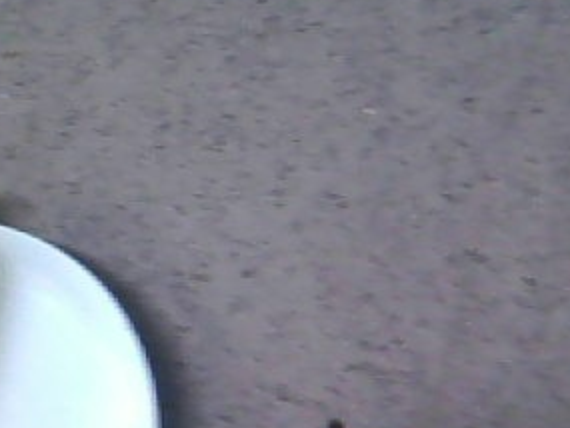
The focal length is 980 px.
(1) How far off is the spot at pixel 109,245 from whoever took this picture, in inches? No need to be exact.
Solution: Close to 14 inches.
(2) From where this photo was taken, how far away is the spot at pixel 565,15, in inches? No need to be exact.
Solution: Maybe 15 inches.
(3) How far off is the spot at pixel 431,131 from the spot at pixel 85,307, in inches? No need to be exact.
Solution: About 5 inches, straight-line.
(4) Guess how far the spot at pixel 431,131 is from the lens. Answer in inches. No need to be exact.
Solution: Roughly 14 inches.
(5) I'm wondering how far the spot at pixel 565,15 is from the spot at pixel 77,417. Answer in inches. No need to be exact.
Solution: I get 9 inches.
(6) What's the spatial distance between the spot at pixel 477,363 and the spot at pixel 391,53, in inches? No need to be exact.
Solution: Just about 5 inches.
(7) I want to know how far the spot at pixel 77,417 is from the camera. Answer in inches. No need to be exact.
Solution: Depth: 13 inches.
